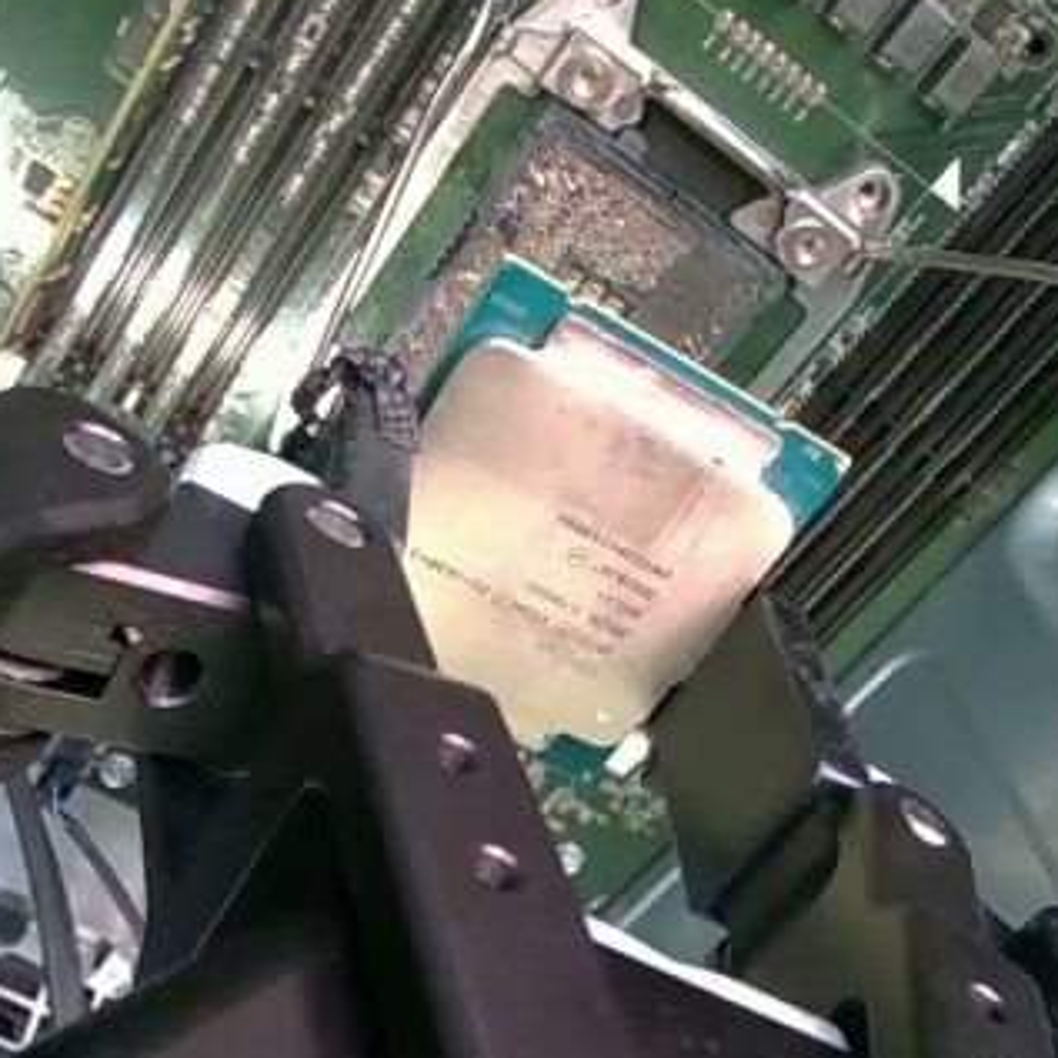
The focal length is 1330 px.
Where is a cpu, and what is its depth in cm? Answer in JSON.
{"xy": [625, 505], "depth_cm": 14.8}
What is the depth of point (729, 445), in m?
0.147
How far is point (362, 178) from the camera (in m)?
0.220
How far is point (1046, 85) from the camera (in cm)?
21.3
